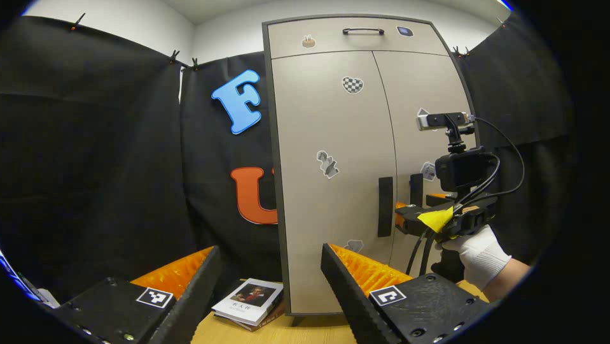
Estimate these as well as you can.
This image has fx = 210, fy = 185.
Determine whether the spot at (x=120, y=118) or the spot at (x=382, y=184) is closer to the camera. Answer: spot at (x=382, y=184)
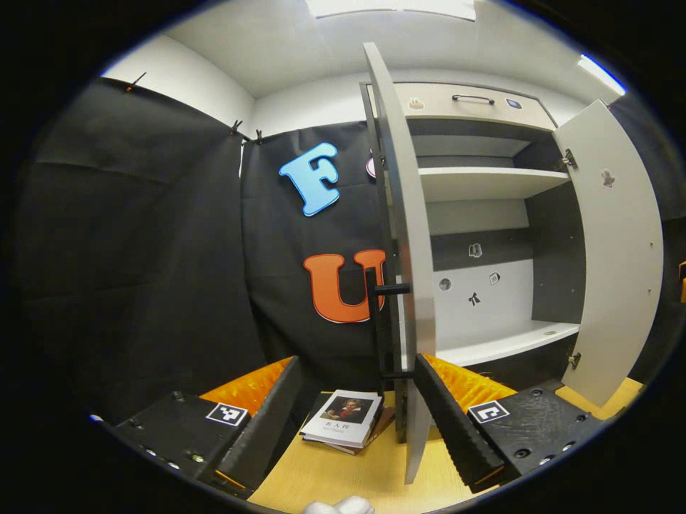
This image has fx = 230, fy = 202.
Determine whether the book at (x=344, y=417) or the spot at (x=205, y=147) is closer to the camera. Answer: book at (x=344, y=417)
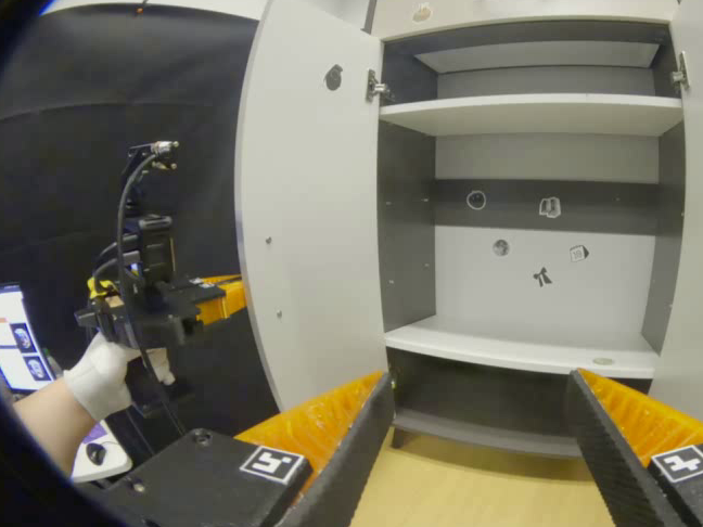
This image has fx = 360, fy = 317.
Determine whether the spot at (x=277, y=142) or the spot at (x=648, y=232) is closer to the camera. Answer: spot at (x=277, y=142)
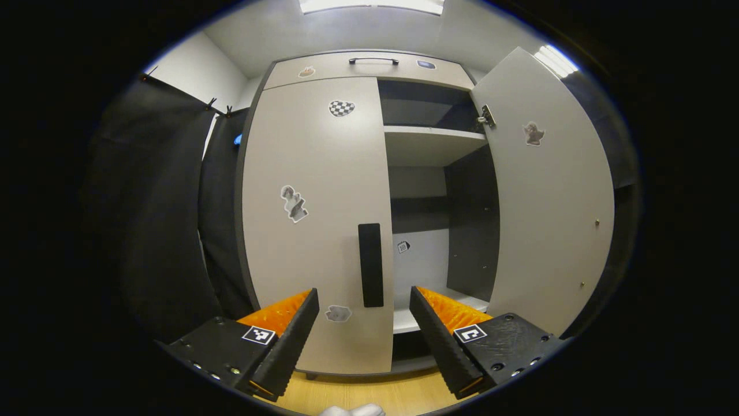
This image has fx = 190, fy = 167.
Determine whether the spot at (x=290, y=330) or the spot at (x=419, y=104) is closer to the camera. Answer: spot at (x=290, y=330)
